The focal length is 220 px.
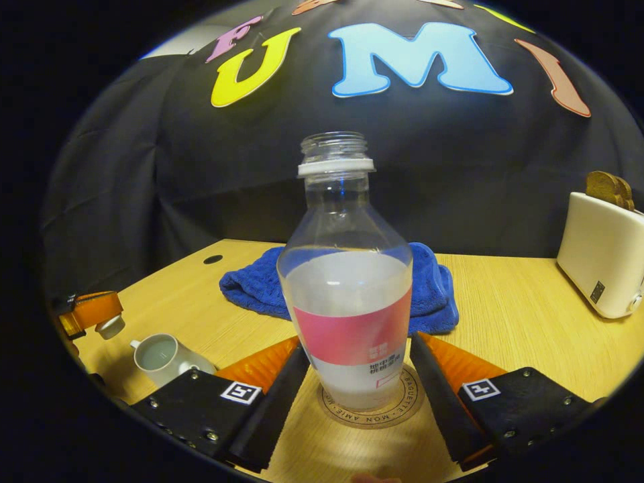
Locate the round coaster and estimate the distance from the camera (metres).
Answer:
(369,408), 0.101 metres

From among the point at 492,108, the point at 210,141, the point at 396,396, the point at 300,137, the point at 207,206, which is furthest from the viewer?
the point at 207,206

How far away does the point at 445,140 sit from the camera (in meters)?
0.281

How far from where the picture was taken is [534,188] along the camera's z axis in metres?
0.222

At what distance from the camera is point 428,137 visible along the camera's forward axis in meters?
0.295

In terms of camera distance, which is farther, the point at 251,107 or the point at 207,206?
the point at 207,206

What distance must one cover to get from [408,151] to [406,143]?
0.017 m

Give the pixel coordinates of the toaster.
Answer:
(608, 261)

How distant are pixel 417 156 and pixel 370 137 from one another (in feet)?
0.312

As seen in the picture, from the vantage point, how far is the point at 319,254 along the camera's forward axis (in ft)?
0.253

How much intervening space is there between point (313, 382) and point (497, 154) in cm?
43.9

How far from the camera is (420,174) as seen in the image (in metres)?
0.326

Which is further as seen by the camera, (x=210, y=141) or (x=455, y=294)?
(x=210, y=141)

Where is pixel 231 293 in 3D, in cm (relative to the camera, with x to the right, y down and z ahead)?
(-14.1, 8.6, 29.7)

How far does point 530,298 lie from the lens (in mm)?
167

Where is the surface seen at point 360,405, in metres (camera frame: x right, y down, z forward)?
(0.019, 0.121, 0.099)

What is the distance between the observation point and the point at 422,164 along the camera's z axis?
1.046 feet

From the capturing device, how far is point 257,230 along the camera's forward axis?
579 mm

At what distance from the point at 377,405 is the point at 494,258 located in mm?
355
